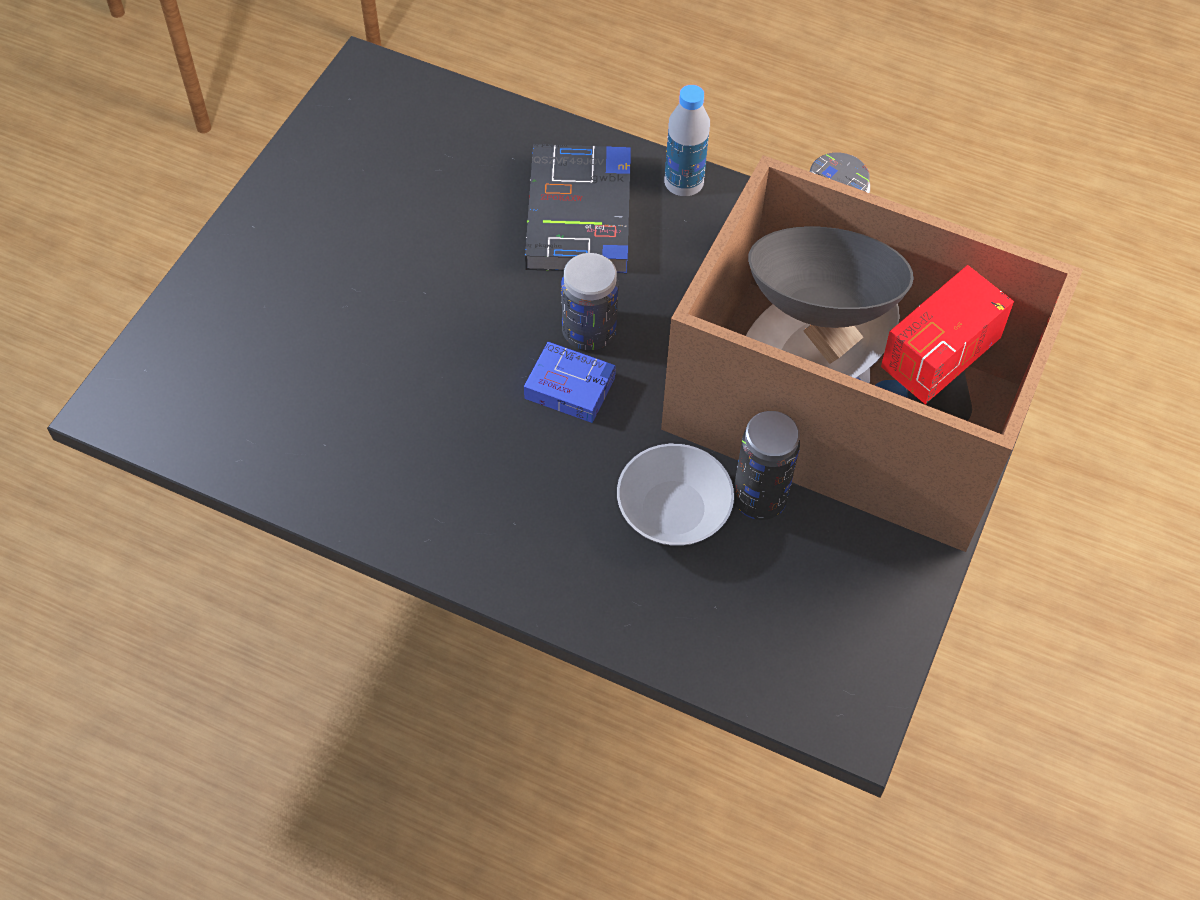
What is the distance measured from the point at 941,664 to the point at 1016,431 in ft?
3.015

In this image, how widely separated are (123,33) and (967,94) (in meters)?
1.692

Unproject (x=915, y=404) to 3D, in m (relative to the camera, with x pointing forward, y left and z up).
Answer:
(1.623, -0.327, 0.047)

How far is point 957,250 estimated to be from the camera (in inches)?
69.49

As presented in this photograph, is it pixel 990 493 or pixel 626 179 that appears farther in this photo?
pixel 626 179

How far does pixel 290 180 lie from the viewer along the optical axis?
206.0 centimetres

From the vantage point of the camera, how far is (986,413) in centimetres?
187.9

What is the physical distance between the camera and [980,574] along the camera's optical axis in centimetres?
253.3

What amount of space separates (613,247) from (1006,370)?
0.506 meters

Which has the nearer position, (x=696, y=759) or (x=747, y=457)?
(x=747, y=457)

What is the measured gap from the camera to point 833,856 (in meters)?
2.284

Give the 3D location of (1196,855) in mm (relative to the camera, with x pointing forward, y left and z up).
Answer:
(2294, -874, -594)

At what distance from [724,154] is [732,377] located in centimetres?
138.4

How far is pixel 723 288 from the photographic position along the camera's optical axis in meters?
1.817

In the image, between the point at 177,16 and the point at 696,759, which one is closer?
the point at 696,759

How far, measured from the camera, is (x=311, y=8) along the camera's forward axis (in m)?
3.197

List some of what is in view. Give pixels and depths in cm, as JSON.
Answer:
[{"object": "jar", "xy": [766, 465], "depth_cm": 169.4}, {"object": "block", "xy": [833, 340], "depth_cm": 175.0}]

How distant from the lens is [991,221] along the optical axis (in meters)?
2.927
